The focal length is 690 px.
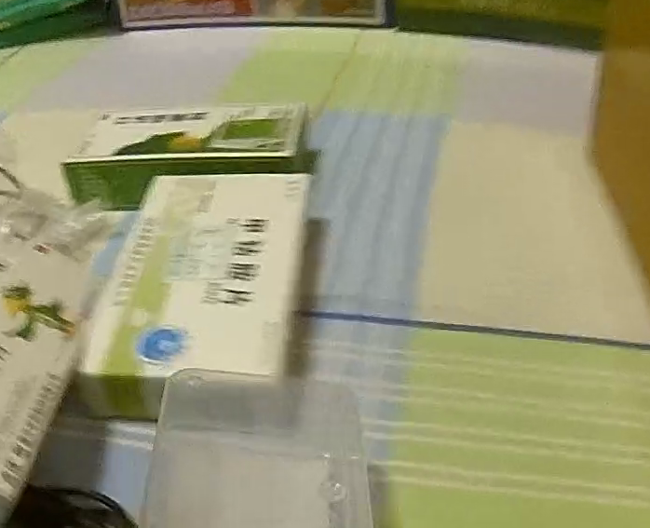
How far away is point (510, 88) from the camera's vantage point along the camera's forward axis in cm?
44.1

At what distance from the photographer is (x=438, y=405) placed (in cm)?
24.1

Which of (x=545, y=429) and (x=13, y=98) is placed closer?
(x=545, y=429)

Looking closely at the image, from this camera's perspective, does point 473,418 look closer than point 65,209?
Yes

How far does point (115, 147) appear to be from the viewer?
0.332 meters

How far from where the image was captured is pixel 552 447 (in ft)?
0.737

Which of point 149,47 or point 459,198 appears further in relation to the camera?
point 149,47

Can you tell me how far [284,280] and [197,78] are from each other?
257 mm

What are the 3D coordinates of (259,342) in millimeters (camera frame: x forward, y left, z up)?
(233, 22, -26)

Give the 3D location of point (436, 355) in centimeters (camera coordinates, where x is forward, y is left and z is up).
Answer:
(26.0, -4.2, -3.3)

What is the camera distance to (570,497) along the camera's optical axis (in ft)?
0.685

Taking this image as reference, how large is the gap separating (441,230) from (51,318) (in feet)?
0.580

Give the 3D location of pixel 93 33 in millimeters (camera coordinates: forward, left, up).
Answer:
(558, 191, 204)

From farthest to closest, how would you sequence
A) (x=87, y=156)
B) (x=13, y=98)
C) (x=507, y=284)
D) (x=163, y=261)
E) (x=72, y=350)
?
(x=13, y=98), (x=87, y=156), (x=507, y=284), (x=163, y=261), (x=72, y=350)

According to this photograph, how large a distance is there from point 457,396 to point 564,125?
0.228 metres

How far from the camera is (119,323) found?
242mm

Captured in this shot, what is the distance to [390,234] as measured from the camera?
31.9 centimetres

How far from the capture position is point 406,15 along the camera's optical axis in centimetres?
51.3

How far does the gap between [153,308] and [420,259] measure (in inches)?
4.69

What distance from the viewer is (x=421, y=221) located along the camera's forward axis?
32.6cm

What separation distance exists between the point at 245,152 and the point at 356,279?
3.21 inches

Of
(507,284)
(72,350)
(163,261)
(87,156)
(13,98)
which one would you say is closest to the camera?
(72,350)

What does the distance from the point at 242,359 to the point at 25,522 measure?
8.8cm
